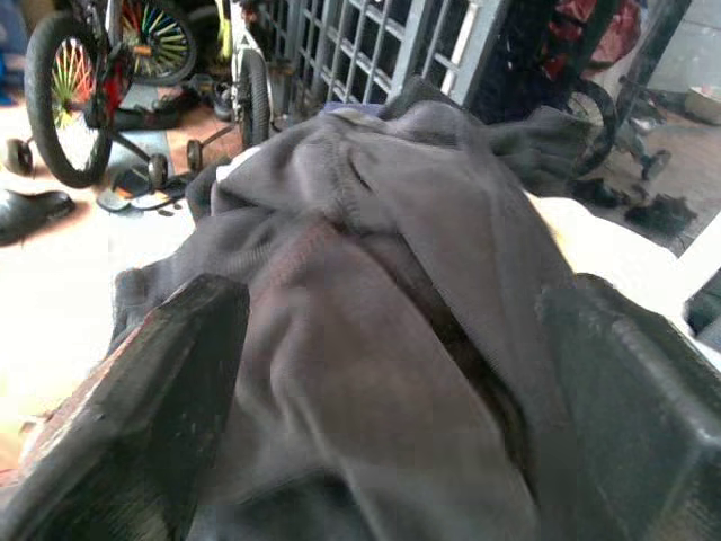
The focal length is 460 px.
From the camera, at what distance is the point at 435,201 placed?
17.4cm

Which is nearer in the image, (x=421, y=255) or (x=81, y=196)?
(x=421, y=255)

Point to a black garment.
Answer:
(384,282)

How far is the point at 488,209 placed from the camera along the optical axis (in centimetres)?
17.3

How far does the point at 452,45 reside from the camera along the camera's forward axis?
0.87 metres

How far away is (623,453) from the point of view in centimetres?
7.2

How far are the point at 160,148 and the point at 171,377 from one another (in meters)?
1.38

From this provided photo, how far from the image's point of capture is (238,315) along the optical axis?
3.69 inches

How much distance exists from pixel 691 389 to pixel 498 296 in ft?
0.29

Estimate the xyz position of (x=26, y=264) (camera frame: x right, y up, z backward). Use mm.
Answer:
(-686, 3, -933)

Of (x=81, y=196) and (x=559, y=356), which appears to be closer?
(x=559, y=356)

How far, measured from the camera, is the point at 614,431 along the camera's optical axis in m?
0.07

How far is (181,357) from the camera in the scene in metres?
0.07

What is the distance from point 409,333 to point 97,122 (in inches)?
41.75

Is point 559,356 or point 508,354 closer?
point 559,356

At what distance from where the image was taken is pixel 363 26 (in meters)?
0.98

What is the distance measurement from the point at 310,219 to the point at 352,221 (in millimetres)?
16

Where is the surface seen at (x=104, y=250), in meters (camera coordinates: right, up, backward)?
(-0.552, 0.032, -0.978)
